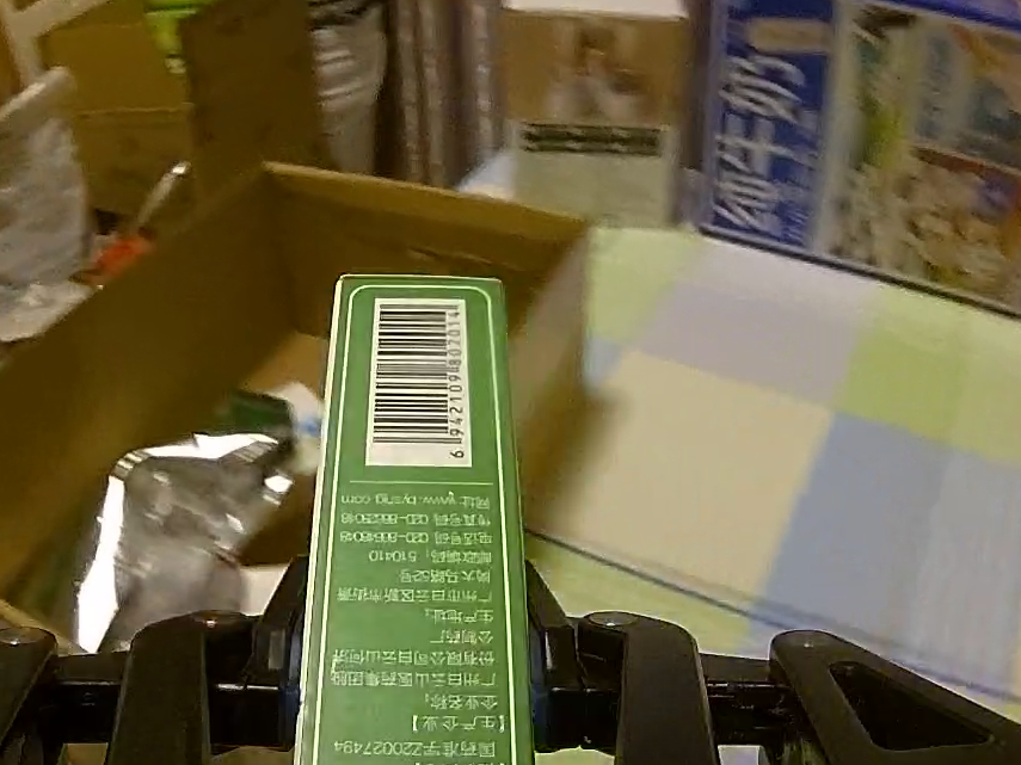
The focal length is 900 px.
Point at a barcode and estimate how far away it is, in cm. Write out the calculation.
Location: (418, 384)
Opposite edges: (371, 383), (466, 383)
Size in the image = 466 − 371 = 95 px
Real size ≈ 1.4 cm
Depth = focal length × real size / size in the image = 900 × 1.4 / 95 = 13.3 cm
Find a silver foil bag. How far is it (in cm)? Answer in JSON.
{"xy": [185, 530], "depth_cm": 40.8}
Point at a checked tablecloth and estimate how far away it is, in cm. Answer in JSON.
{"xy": [951, 450], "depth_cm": 48.0}
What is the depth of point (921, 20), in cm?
50.0
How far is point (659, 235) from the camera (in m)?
0.700
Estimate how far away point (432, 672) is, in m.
0.098
